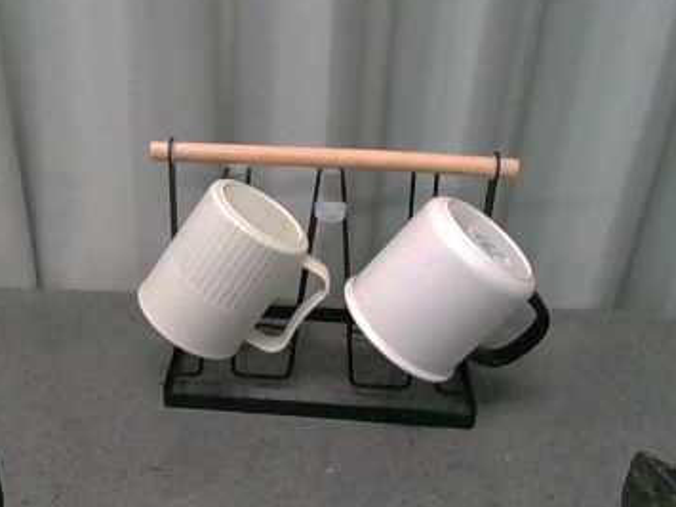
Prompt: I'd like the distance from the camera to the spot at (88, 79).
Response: Approximately 599 mm.

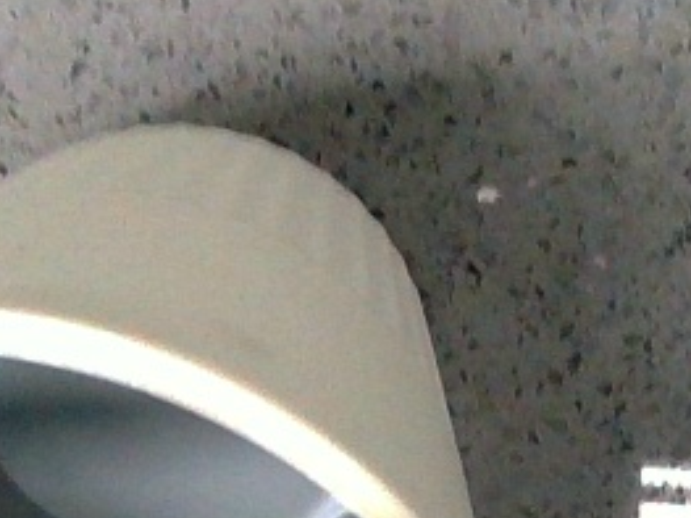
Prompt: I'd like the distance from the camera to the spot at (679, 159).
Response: Approximately 162 mm.

